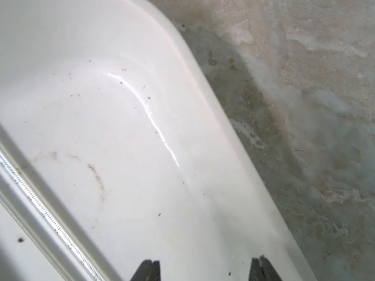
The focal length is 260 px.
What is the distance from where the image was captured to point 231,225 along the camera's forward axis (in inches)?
5.97

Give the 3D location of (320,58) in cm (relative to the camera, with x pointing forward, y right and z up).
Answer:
(19.5, 10.5, 6.0)

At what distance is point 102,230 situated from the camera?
0.484ft

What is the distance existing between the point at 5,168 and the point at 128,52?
3.29 inches

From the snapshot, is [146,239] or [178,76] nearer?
[178,76]

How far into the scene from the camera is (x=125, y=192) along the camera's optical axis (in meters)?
0.15

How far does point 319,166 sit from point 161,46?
149 mm

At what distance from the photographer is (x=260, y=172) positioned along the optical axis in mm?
177

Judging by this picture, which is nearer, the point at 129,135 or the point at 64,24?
the point at 64,24

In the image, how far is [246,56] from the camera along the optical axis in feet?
0.59

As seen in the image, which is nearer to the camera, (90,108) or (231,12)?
(90,108)

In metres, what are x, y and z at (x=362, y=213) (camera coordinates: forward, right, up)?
(0.198, 0.136, -0.053)

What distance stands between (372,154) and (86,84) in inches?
8.56

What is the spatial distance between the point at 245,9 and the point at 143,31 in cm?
10.3

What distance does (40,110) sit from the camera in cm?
14.1

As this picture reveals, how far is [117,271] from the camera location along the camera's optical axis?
0.15 metres

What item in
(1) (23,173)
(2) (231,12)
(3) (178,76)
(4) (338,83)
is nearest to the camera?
(3) (178,76)

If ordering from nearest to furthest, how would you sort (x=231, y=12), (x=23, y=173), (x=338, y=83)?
1. (x=23, y=173)
2. (x=231, y=12)
3. (x=338, y=83)

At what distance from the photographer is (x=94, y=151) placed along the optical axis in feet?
0.48

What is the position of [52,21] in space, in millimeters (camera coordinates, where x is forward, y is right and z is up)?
(123, -64, 53)

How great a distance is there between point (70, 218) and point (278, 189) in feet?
0.43

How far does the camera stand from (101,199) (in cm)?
14.8

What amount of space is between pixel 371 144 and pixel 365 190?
1.37 inches
